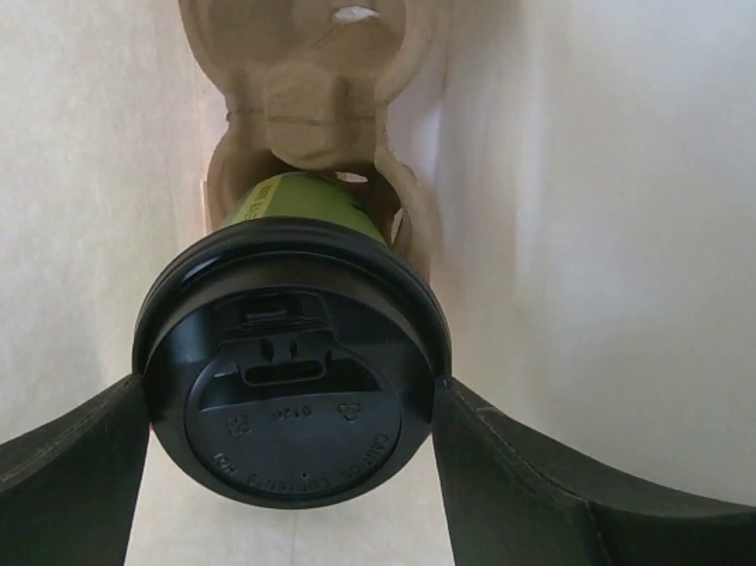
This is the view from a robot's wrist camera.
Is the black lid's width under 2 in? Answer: nope
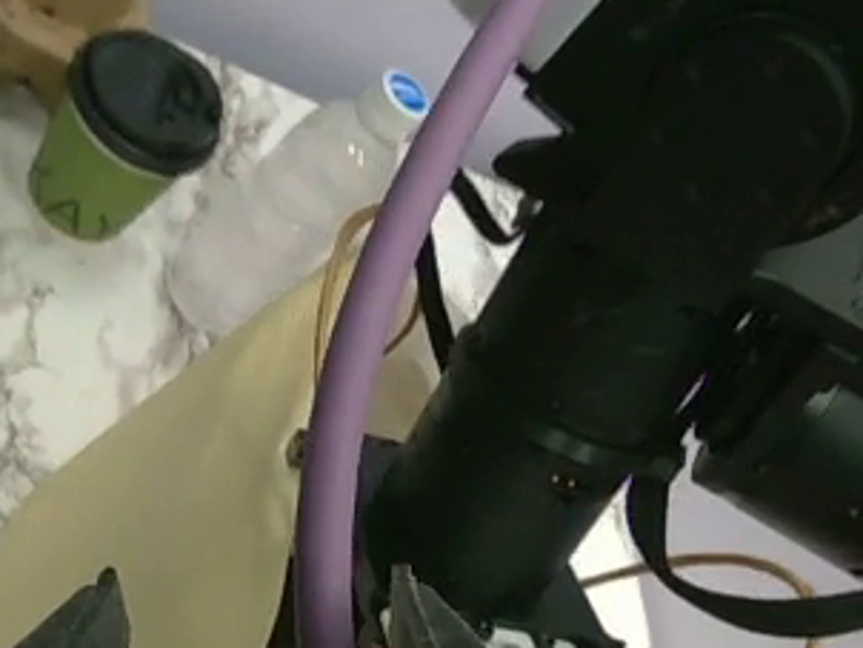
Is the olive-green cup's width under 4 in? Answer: yep
